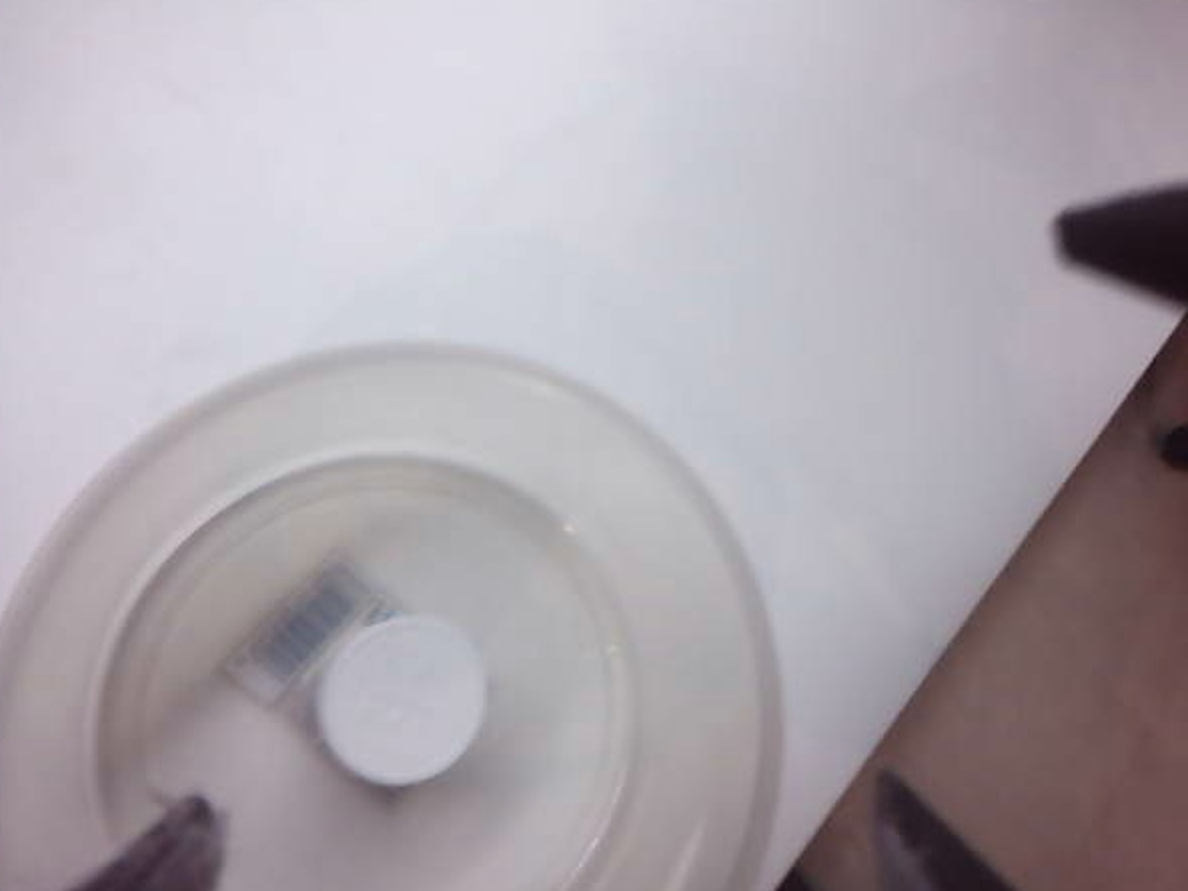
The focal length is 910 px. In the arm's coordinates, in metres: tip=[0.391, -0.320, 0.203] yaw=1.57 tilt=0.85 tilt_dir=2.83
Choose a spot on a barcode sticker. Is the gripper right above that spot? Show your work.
Barcode sticker: at (291, 643)
Spot straight below the gripper: (418, 771)
Error right in the picture: about -0.026 m
Error up in the picture: about 0.028 m
Picture right, in the arm's axes = (cos(yaw), sin(yaw)) = (cos(1.57), sin(1.57)) = (0.001, 1.000)
Picture up, in the arm's axes = (-sin(yaw), cos(yaw)) = (-1.000, 0.001)
Move = error right * picture right + error up * picture up = -0.026 * (0.001, 1.000) + 0.028 * (-1.000, 0.001) = (-0.028, -0.026) m
Goal = tip + move = (0.391, -0.320) + (-0.028, -0.026) = (0.363, -0.346) m
Distance to move = sqrt((-0.028)^2 + (-0.026)^2) = 0.038 m
Lined up (within 0.02 m)? 0.038 >= 0.02, so no
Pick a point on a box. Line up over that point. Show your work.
Box: at (732, 631)
Spot straight below the gripper: (418, 771)
Error right in the picture: about 0.103 m
Error up in the picture: about 0.039 m
Picture right, in the arm's axes = (cos(yaw), sin(yaw)) = (cos(1.57), sin(1.57)) = (0.001, 1.000)
Picture up, in the arm's axes = (-sin(yaw), cos(yaw)) = (-1.000, 0.001)
Move = error right * picture right + error up * picture up = 0.103 * (0.001, 1.000) + 0.039 * (-1.000, 0.001) = (-0.039, 0.103) m
Goal = tip + move = (0.391, -0.320) + (-0.039, 0.103) = (0.352, -0.217) m
Distance to move = sqrt((-0.039)^2 + 0.103^2) = 0.110 m
Already lined up (within 0.02 m)? 0.110 >= 0.02, so no
